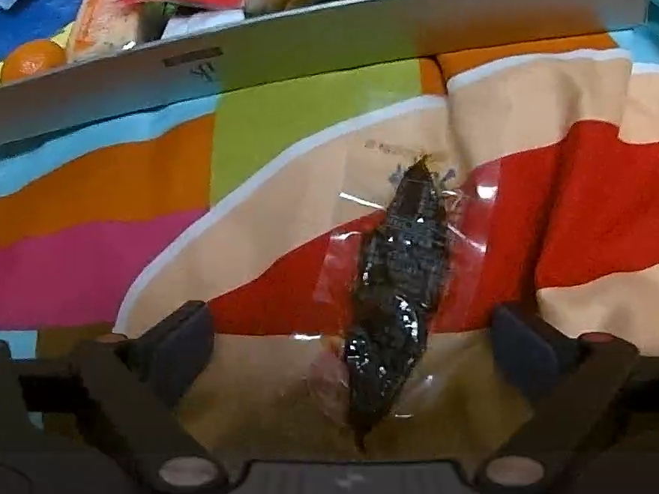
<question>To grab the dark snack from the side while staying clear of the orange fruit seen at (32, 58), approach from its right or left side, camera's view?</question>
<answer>right</answer>
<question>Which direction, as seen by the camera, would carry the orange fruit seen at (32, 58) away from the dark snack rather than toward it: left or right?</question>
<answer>left</answer>
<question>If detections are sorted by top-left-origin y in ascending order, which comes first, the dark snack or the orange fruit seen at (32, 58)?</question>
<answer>the orange fruit</answer>
